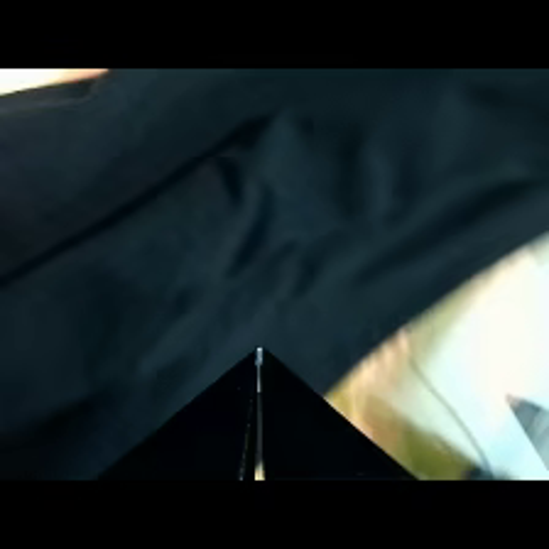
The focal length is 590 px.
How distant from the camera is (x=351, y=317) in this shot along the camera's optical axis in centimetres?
28.7

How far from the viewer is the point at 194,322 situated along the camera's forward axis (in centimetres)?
23.3

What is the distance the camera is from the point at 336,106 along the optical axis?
258mm

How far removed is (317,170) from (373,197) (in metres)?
0.040

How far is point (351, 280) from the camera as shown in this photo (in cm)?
28.2

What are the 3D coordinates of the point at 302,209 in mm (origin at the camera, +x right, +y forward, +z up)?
(21, 260, 33)

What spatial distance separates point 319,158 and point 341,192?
0.074ft

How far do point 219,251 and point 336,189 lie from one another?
6.9cm

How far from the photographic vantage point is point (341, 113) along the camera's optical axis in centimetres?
26.1

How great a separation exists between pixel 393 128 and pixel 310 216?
0.064 m

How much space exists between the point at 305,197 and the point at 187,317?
0.250 feet

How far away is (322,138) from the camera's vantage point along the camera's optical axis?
25.6 cm

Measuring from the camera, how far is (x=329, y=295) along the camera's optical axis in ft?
0.903

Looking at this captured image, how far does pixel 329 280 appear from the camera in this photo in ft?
0.897

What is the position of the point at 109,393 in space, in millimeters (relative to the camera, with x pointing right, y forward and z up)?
(-53, 214, -40)

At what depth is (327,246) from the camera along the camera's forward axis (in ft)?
0.893

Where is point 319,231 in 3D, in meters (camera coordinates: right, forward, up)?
(0.029, 0.269, 0.024)

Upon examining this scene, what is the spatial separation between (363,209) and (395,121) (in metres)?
0.045
